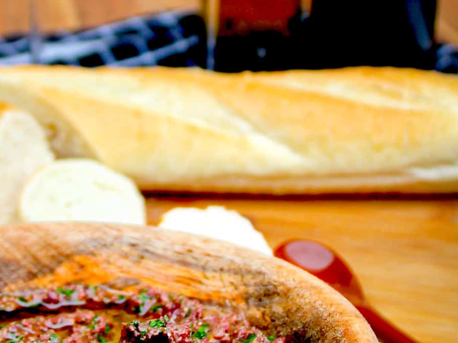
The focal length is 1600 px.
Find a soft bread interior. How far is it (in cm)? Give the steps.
Pixel: (81, 194)
Opposite edges: (23, 191), (143, 198)
Span in pixels = √((143 − 23)² + (198 − 191)²) = 120 px
True span ≈ 5.4 cm
Distance = focal length × true span / span in pixels = 1600 × 5.4 / 120 = 72.0 cm
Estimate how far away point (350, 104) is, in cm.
77.0
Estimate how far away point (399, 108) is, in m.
0.771
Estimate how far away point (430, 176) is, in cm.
77.0
